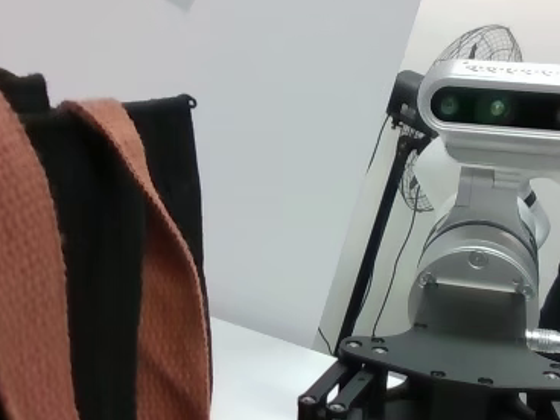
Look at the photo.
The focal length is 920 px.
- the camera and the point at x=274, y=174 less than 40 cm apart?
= No.
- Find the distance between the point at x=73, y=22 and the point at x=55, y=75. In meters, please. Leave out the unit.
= 0.047
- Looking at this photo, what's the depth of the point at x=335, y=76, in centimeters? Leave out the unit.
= 78.2
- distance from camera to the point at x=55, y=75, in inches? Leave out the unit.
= 31.4
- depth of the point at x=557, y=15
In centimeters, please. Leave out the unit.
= 184.0
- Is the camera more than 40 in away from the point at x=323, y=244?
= No.
